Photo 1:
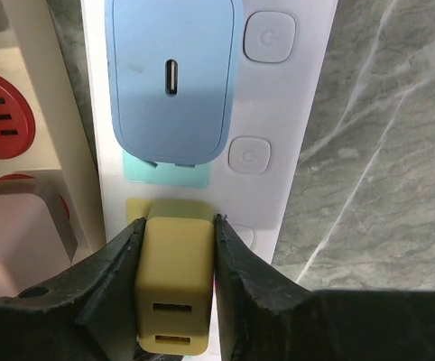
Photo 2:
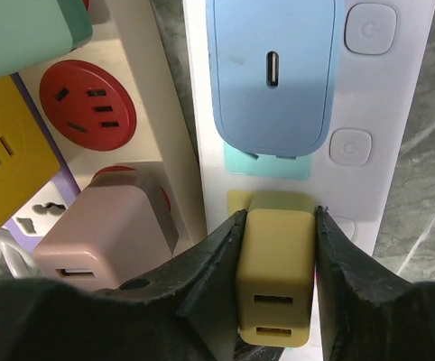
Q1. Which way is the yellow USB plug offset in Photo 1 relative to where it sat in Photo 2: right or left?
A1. Left

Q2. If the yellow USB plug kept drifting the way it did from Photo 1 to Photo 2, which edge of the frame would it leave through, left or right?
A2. Right

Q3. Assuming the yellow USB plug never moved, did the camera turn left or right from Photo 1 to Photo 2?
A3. Left

